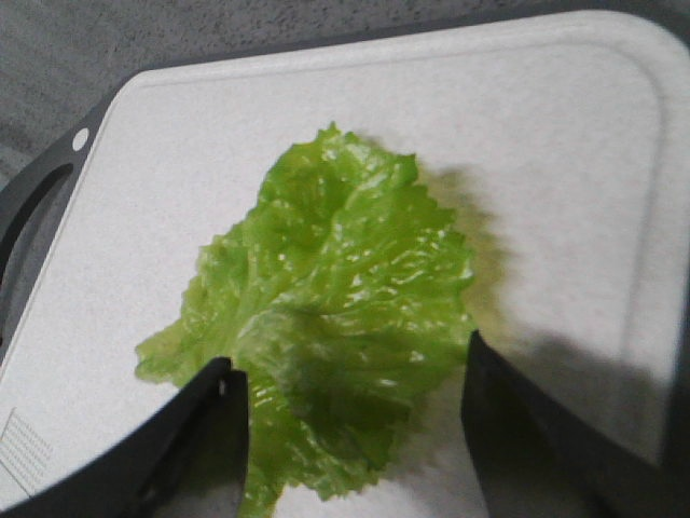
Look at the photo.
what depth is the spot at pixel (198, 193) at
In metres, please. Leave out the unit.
0.236
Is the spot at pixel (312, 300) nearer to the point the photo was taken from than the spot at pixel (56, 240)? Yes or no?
yes
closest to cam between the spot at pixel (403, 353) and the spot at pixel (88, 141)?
spot at pixel (403, 353)
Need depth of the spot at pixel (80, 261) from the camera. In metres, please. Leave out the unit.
0.274
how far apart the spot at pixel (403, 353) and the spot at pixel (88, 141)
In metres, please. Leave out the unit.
0.257
